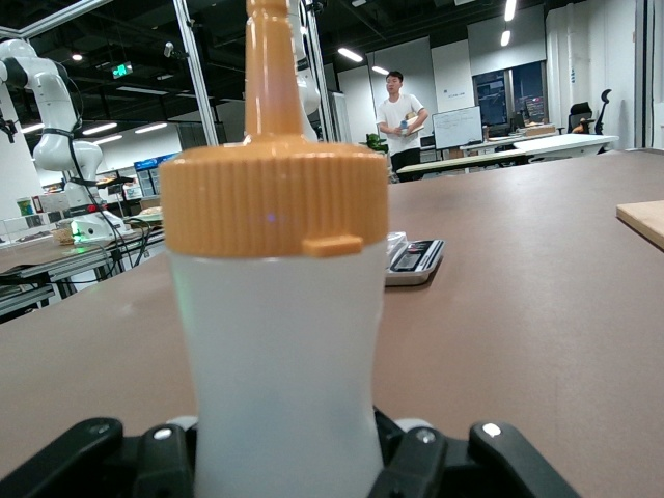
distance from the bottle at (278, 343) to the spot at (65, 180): 188 centimetres
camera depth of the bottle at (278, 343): 7 centimetres
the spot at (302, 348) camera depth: 7 centimetres
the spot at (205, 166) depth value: 7 centimetres
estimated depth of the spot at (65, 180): 160 centimetres
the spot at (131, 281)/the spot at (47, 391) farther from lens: the spot at (131, 281)
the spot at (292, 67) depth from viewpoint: 9 centimetres
